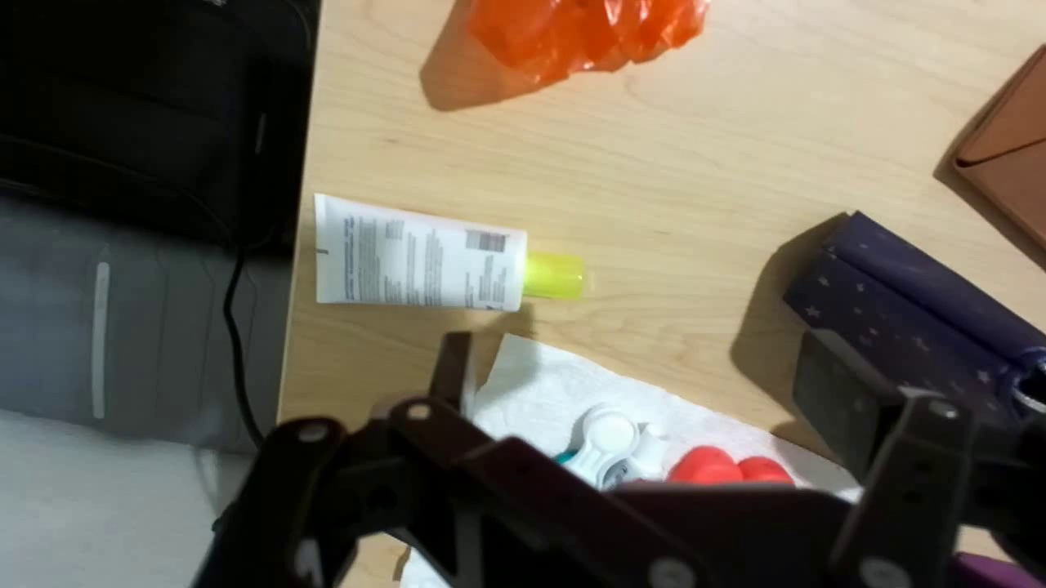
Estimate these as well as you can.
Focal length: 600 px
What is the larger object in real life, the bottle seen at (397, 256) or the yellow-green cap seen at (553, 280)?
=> bottle
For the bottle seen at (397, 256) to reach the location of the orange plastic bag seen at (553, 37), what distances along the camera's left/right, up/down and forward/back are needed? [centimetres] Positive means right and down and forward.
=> 7.0, -8.1, -4.4
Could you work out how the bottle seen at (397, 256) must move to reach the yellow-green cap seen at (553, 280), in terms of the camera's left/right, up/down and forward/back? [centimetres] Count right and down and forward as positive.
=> 7.2, 1.1, 0.6
